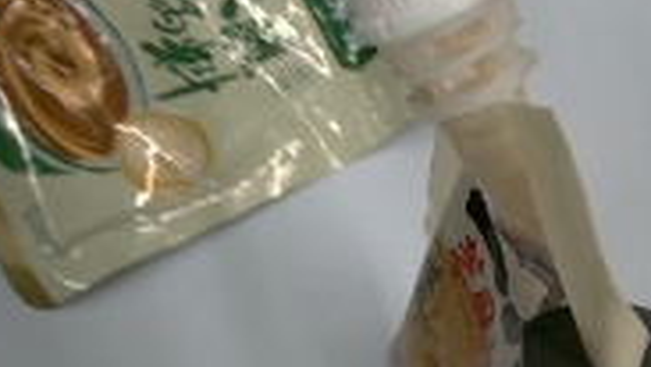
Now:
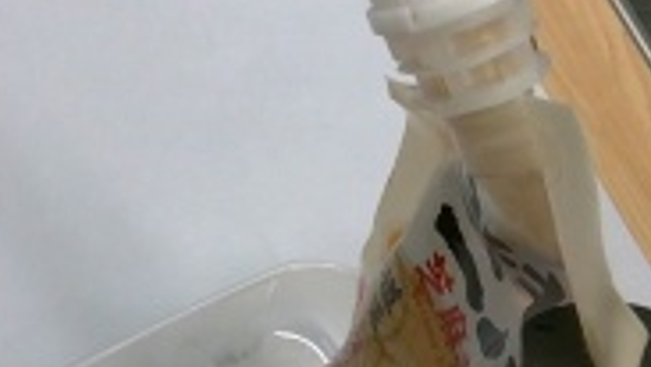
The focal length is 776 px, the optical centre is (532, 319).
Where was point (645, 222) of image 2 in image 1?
out of view
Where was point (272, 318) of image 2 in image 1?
out of view
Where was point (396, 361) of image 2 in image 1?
moved
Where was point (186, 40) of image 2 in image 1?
out of view
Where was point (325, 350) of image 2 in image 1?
out of view
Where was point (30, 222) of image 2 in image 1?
out of view
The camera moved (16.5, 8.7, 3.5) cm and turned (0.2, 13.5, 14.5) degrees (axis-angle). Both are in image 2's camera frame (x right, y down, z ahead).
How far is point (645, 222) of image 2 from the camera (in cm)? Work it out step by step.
Match in image 1: out of view, so can't triangulate
Depth by eye ≈ 41.2 cm
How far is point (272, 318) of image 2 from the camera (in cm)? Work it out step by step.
Match in image 1: out of view, so can't triangulate
Depth by eye ≈ 29.4 cm
